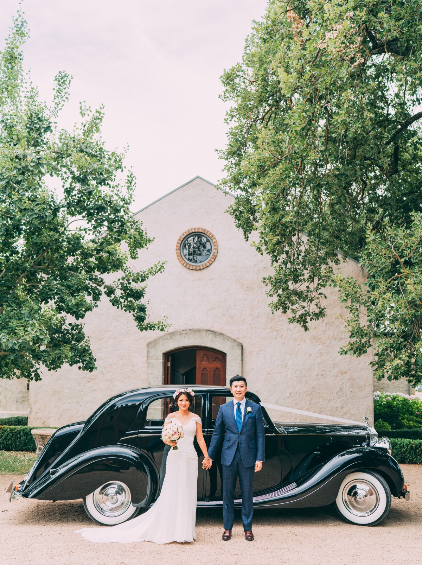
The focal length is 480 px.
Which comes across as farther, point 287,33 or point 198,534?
point 287,33

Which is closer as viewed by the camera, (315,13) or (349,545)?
(349,545)

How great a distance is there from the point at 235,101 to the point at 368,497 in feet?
25.8

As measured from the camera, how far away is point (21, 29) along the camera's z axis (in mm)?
9148

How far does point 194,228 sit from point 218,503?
7011 mm

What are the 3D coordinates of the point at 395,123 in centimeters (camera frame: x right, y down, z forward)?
(364, -314, 959)

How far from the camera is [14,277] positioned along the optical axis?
8.23 meters

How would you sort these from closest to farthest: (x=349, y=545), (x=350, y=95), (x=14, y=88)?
(x=349, y=545)
(x=350, y=95)
(x=14, y=88)

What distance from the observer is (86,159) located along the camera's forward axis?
312 inches

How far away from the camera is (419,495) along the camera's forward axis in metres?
7.41

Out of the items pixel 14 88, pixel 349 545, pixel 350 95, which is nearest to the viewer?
pixel 349 545

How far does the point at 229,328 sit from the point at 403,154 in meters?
5.47

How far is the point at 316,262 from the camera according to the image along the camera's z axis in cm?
972

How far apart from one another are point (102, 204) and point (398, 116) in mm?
6065

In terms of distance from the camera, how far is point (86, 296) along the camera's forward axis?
37.3 feet

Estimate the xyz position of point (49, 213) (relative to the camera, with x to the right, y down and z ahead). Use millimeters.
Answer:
(-2508, -1076, 7504)

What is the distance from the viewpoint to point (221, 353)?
11242 mm

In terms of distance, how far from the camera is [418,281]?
6.47m

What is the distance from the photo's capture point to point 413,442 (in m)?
10.0

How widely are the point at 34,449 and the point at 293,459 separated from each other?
302 inches

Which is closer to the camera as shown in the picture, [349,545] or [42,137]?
[349,545]

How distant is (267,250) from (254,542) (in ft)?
16.9

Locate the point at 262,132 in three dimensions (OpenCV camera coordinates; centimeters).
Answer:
(91, -266, 860)
